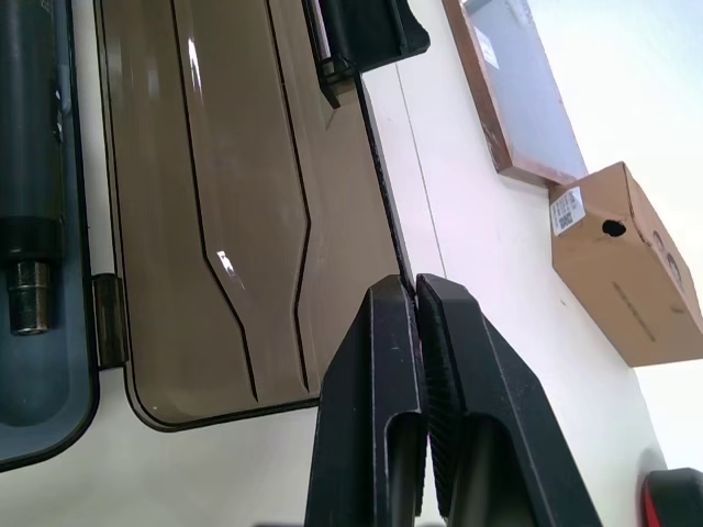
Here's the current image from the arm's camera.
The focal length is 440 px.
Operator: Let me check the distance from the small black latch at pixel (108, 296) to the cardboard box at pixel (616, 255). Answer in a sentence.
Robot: The distance from the small black latch at pixel (108, 296) to the cardboard box at pixel (616, 255) is 42 centimeters.
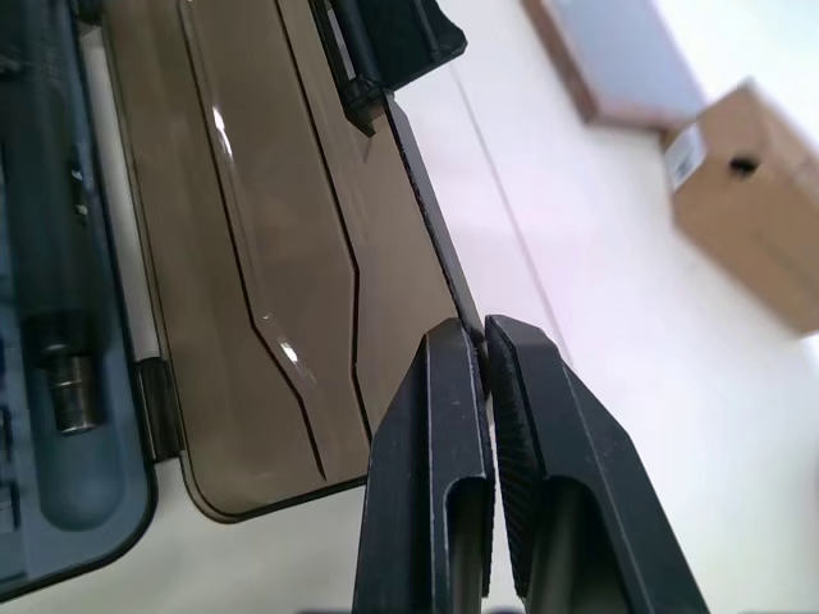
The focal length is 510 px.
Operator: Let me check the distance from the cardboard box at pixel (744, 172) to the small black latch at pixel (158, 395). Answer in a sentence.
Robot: The distance from the cardboard box at pixel (744, 172) to the small black latch at pixel (158, 395) is 43 centimeters.
